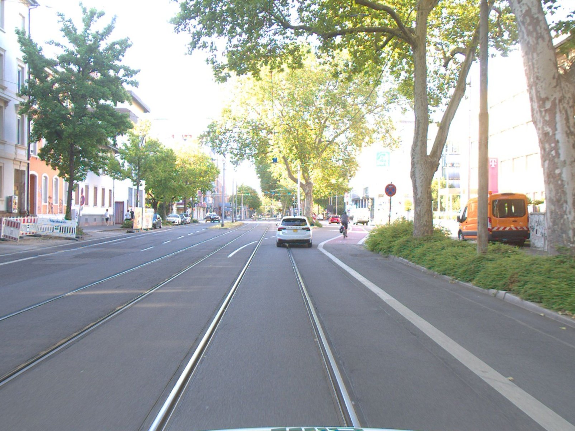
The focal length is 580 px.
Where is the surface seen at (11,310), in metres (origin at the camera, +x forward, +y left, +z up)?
(8.98, 4.27, -1.41)

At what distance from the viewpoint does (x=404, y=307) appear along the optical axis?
9695mm

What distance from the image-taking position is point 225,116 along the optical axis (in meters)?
65.2

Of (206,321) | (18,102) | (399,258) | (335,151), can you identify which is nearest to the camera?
(206,321)

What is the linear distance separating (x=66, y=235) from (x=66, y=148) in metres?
5.17

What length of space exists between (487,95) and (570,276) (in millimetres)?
5971

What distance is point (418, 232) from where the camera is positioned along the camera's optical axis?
21.0 metres

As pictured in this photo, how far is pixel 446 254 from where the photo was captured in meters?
16.2

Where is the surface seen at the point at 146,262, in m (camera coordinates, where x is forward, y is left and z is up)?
(18.23, 4.42, -1.39)

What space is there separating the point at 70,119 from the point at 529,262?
29.1m

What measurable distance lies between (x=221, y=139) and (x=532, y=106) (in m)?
56.8

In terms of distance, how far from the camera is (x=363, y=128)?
65974mm

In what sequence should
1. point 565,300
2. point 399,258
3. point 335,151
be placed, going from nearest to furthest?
point 565,300
point 399,258
point 335,151

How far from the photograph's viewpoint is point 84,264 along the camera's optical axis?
17.5 m

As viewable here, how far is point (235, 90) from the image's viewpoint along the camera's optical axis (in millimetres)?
70415

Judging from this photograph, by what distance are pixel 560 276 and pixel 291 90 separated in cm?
5094

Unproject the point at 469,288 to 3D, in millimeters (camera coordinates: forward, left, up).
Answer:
(12483, -3918, -1493)

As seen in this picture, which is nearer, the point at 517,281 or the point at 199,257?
the point at 517,281

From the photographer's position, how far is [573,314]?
873cm

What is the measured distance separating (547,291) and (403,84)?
21.6 meters

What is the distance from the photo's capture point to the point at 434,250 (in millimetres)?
17881

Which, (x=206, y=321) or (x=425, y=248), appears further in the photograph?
(x=425, y=248)
